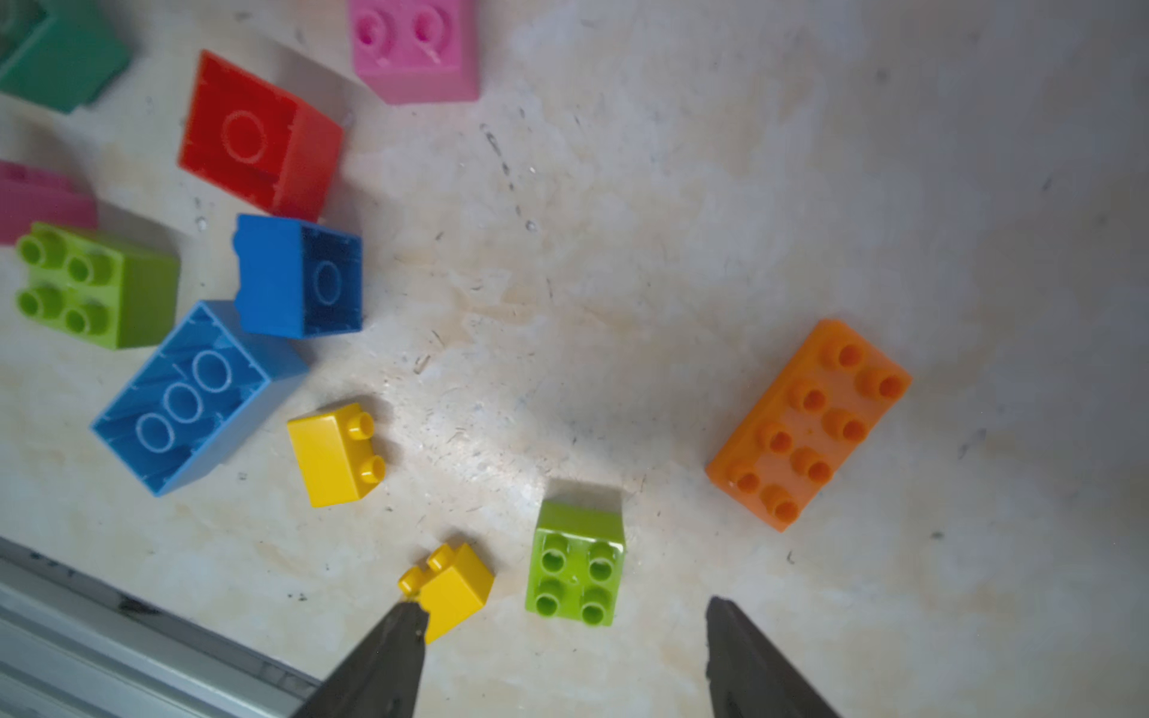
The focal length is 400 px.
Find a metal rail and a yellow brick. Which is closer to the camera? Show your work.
Metal rail: pixel (93, 653), depth ≈ 18.5 cm
Yellow brick: pixel (449, 589), depth ≈ 14.8 cm
Compare the depths: 14.8 < 18.5
Answer: yellow brick
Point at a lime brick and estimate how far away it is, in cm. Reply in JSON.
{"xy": [574, 562], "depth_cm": 13.7}
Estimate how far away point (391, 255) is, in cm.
14.1
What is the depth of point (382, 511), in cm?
16.1
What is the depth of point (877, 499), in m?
0.145
